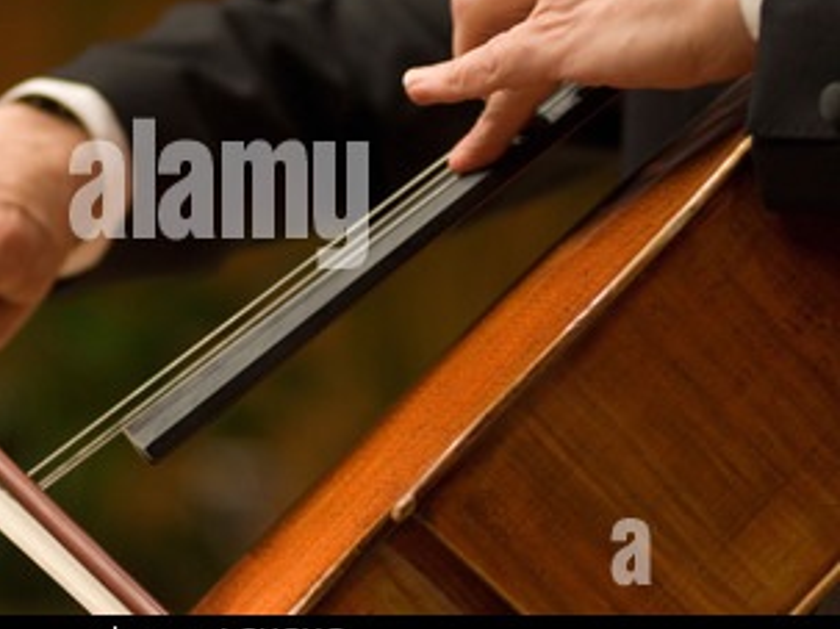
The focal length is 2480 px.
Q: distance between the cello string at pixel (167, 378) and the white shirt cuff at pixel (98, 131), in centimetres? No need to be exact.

I'd say 11 centimetres.

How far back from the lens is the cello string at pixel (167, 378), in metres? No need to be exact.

It's about 0.97 metres away.

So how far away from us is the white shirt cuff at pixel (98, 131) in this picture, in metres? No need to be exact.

The camera is 1.02 metres from the white shirt cuff at pixel (98, 131).

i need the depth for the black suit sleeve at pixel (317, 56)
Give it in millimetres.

Its depth is about 1103 millimetres.

